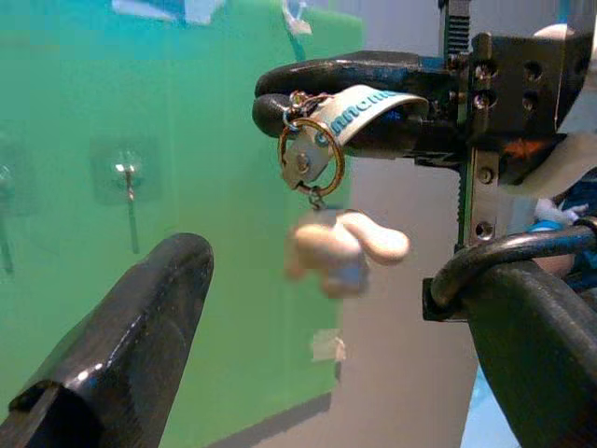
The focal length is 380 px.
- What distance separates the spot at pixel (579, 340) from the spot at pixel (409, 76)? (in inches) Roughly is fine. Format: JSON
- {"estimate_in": 4}
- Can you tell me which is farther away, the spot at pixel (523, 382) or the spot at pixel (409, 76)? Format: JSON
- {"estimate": "spot at pixel (409, 76)"}
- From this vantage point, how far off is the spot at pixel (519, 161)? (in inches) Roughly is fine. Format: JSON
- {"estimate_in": 5}
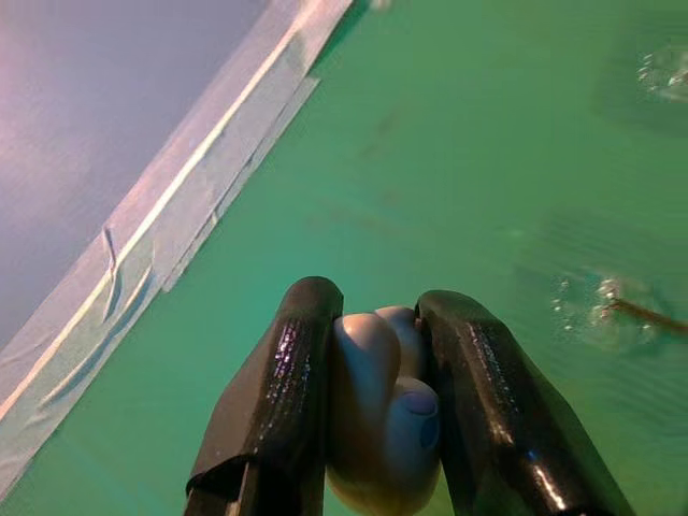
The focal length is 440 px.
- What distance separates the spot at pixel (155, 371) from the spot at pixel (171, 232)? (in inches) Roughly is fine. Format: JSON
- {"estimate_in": 2}
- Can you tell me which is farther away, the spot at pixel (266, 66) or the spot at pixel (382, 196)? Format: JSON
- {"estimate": "spot at pixel (266, 66)"}
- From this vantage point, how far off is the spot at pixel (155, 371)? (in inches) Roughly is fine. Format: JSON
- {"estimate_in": 6}
